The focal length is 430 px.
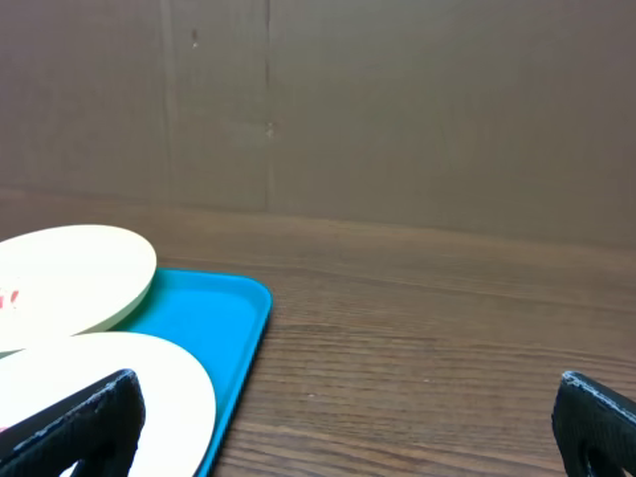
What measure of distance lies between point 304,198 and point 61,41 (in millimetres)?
395

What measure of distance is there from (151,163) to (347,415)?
0.501 metres

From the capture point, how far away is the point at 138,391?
9.8cm

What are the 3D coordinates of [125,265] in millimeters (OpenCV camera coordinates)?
(-199, 28, 459)

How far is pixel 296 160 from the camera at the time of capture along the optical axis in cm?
61.3

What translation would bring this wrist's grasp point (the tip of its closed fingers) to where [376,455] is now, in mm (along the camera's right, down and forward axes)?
(34, 110, 189)

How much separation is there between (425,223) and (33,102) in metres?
0.602

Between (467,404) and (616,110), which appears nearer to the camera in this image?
(467,404)

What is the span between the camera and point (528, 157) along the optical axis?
0.546 metres

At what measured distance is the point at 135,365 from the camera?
33.5cm

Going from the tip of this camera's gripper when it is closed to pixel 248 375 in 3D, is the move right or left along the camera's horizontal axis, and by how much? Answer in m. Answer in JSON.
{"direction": "left", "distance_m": 0.061}

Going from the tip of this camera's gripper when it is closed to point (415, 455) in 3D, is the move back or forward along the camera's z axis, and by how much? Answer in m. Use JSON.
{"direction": "forward", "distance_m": 0.188}

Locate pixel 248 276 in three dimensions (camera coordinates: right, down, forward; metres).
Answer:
(-0.076, 0.042, 0.485)

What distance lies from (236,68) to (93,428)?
567 mm

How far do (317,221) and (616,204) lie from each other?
0.407 meters

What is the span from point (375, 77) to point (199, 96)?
0.801 ft

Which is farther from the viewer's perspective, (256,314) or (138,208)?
(138,208)

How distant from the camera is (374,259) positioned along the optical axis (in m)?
0.524

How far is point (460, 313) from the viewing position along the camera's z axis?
0.427m

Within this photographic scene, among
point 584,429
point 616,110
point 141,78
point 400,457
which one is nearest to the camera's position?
point 584,429

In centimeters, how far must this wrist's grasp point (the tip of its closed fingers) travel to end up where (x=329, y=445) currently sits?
22.2

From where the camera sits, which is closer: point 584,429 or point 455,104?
point 584,429

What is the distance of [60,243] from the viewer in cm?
47.9

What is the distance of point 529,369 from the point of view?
1.165ft

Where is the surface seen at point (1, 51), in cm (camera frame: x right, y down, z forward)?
(-44.5, -26.5, 63.2)

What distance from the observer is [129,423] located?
9.3cm

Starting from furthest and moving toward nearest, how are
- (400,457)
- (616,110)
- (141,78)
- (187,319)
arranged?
(141,78)
(616,110)
(187,319)
(400,457)
